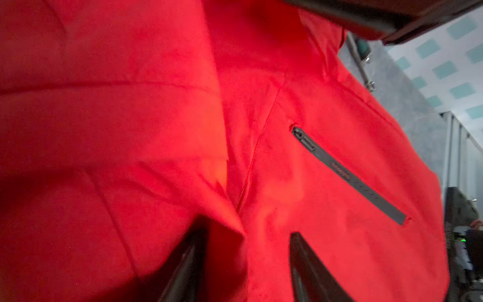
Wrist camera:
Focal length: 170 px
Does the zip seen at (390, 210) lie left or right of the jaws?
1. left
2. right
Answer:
2
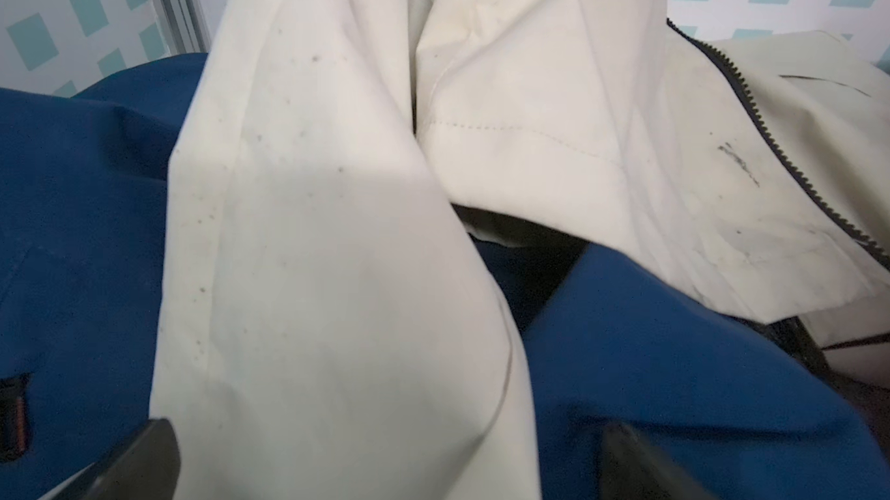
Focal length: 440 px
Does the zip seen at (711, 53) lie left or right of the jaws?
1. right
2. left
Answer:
1
